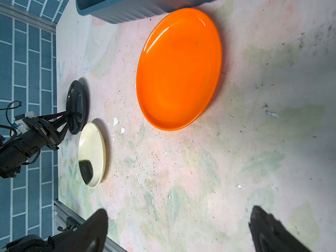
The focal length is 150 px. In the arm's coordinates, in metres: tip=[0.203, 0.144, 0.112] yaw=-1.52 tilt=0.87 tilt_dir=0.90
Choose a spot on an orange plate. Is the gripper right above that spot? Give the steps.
Orange plate: at (178, 68)
Spot straight below the gripper: (235, 180)
Error right in the picture: about -0.069 m
Error up in the picture: about 0.138 m
Picture right, in the arm's axes = (cos(yaw), sin(yaw)) = (cos(-1.52), sin(-1.52)) = (0.051, -0.999)
Picture up, in the arm's axes = (-sin(yaw), cos(yaw)) = (0.999, 0.051)
Move = error right * picture right + error up * picture up = -0.069 * (0.051, -0.999) + 0.138 * (0.999, 0.051) = (0.134, 0.076) m
Goal = tip + move = (0.203, 0.144) + (0.134, 0.076) = (0.337, 0.220) m
Distance to move = sqrt(0.134^2 + 0.076^2) = 0.154 m
Lined up (within 0.02 m)? 0.154 >= 0.02, so no
